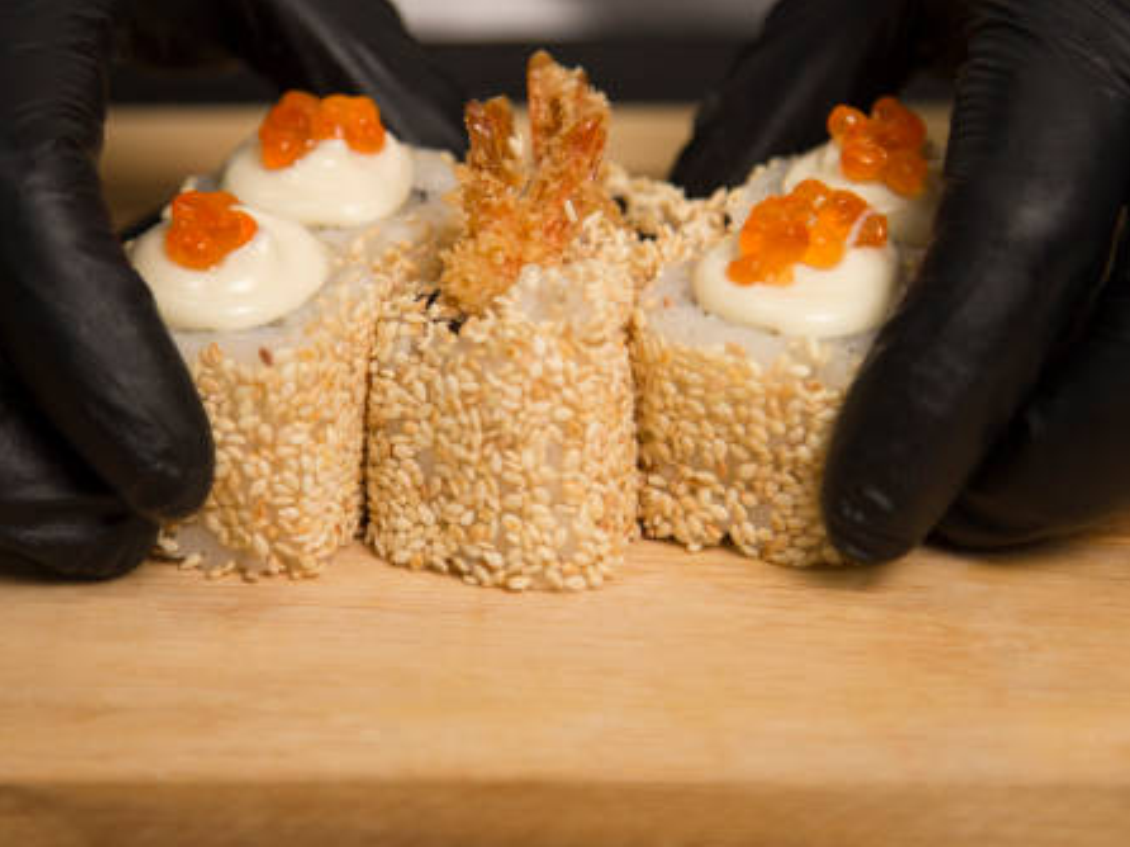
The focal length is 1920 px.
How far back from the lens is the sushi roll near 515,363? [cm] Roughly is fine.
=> 25
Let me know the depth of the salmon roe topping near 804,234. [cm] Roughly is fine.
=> 25
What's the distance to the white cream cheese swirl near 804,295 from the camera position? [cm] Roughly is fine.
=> 25
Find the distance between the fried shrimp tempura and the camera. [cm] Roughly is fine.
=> 26
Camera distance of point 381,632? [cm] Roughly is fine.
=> 25
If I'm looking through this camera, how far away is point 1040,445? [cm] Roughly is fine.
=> 24
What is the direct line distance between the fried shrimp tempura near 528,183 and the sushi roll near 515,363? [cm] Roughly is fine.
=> 3
